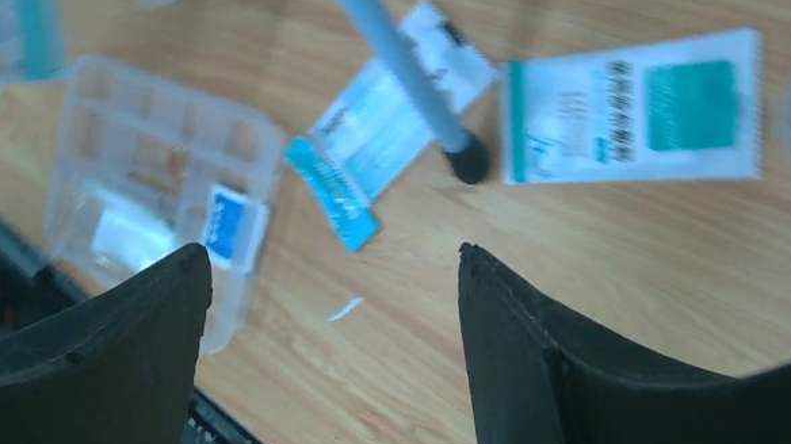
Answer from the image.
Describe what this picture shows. Two dark gripper fingers reach over a wood-look surface with white-and-teal packets, a grey rod with a black tip, and a clear compartment tray holding a few small items.
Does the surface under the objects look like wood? Yes, it does.
Is the flat white-and-teal sachet located at [633, 104] more than 10 cm in width? no
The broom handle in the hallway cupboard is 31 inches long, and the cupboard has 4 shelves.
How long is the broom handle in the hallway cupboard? The broom handle is 31 inches long.
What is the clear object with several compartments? It is a clear plastic tray or organizer box.
